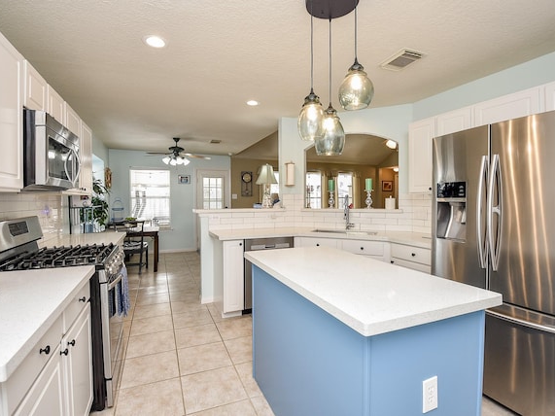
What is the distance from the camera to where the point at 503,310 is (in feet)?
6.18

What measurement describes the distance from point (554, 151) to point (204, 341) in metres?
2.82

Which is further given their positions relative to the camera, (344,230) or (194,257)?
(194,257)

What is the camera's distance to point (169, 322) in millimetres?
3087

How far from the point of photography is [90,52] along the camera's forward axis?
228 cm

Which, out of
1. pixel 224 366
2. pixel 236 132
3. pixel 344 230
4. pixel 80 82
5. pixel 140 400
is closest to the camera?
pixel 140 400

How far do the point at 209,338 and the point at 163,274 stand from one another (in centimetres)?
268

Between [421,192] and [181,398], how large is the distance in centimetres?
284

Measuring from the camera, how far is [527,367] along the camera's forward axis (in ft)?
5.82

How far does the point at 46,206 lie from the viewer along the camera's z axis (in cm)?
271

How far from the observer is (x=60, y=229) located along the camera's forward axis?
3.11 m

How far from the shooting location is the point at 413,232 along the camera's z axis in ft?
11.6

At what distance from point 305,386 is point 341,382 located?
33cm

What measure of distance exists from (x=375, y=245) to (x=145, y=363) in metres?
2.42

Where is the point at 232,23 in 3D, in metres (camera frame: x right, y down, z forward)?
(-0.30, -1.22, 1.96)

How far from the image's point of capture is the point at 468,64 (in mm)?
2630

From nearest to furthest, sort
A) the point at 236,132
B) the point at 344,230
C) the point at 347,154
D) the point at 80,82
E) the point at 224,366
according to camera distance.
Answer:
the point at 224,366 < the point at 80,82 < the point at 344,230 < the point at 236,132 < the point at 347,154

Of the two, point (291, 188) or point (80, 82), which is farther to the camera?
point (291, 188)

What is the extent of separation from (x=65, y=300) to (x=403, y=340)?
1338mm

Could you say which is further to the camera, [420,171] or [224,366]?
[420,171]

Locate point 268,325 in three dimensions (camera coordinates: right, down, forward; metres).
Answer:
(-0.06, 0.73, 1.85)

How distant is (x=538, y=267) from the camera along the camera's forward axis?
1719 mm

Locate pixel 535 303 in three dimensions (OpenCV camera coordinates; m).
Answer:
(1.45, 0.54, 1.74)
